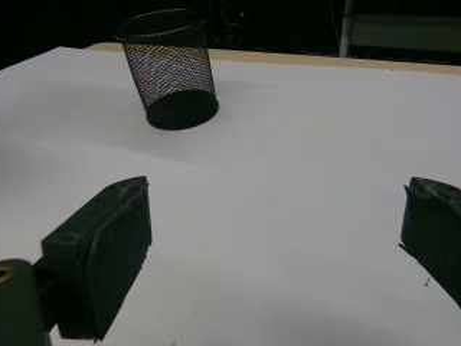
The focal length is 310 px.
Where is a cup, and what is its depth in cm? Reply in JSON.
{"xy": [160, 36], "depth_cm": 26.7}
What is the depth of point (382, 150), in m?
0.27
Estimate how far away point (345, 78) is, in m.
0.39
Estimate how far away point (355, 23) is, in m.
1.55
